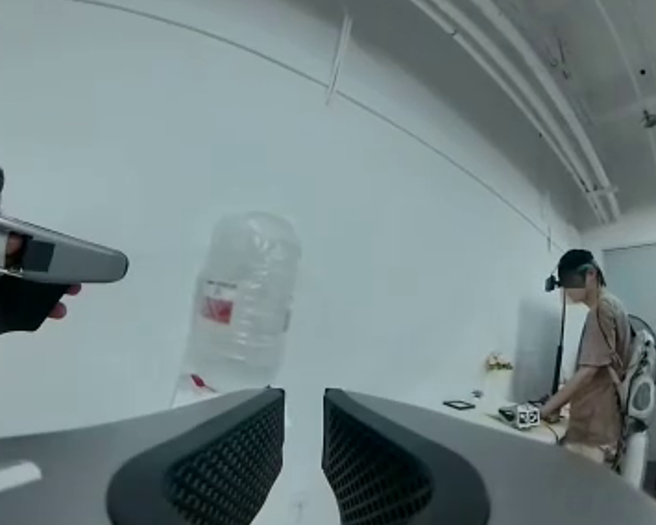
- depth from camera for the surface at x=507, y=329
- Approximately 1.77 m.
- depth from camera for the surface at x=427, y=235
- Approximately 1.39 m.
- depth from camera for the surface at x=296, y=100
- Approximately 1.06 m.
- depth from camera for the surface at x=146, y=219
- Approximately 0.75 m.
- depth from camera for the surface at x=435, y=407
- Approximately 1.31 m.
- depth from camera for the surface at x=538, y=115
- Approximately 1.63 m.
